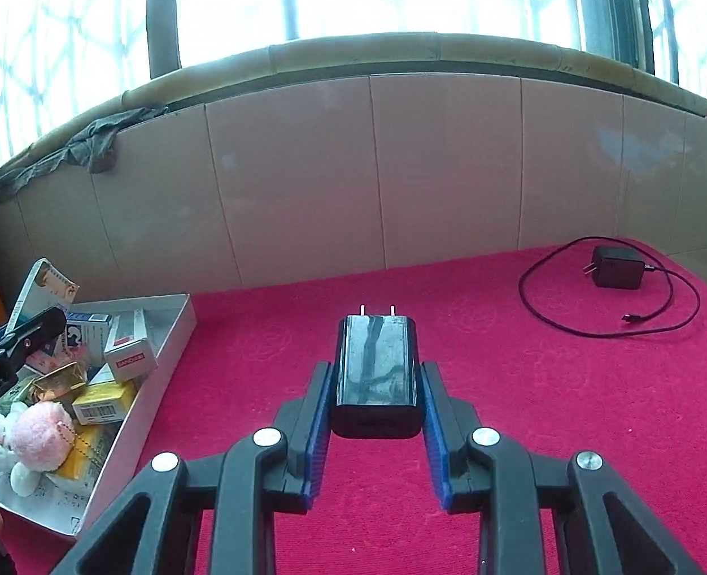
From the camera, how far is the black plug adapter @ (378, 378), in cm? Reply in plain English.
Along the camera's viewing axis, the black plug adapter @ (378, 378) is 10.8 cm out.

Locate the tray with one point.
(177, 338)

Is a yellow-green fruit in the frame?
No

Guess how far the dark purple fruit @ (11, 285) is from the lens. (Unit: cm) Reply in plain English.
There isn't a dark purple fruit in this view.

